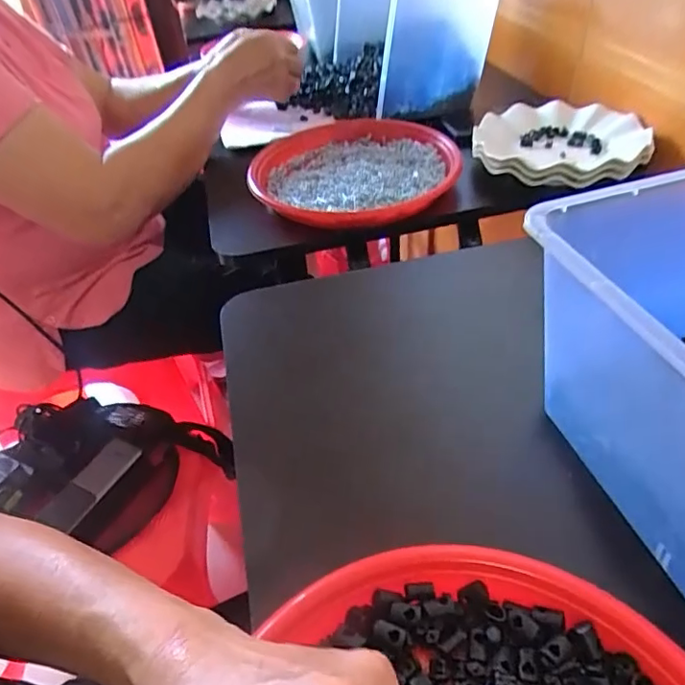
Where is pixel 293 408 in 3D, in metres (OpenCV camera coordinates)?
(-0.055, 0.073, 0.614)

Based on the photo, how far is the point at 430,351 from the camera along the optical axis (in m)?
0.562

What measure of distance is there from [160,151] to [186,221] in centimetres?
28.9

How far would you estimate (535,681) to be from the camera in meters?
0.253

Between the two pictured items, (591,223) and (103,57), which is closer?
(591,223)

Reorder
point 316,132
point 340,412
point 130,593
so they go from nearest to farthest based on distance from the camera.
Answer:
point 130,593
point 340,412
point 316,132

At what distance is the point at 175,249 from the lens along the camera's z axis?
3.212 feet

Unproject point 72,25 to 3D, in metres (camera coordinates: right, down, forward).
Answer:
(-0.989, -1.162, 2.020)

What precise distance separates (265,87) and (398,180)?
0.719 feet

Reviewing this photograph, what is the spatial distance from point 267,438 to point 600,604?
0.440 meters

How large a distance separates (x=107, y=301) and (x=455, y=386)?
58.9 centimetres

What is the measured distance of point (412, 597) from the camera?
27.9cm

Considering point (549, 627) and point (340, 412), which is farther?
point (340, 412)

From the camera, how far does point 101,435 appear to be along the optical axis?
726mm

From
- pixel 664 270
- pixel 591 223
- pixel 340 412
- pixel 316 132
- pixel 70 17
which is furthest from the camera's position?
pixel 70 17

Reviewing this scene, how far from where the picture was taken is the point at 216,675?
0.643 ft

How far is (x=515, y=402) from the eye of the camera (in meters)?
0.564

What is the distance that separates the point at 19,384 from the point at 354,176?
606 mm

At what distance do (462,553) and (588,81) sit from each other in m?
0.627

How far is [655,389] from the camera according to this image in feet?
0.819

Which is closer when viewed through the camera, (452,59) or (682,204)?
(682,204)

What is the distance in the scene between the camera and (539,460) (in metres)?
0.564

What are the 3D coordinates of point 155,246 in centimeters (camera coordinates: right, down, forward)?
(-30.2, -15.6, 89.3)
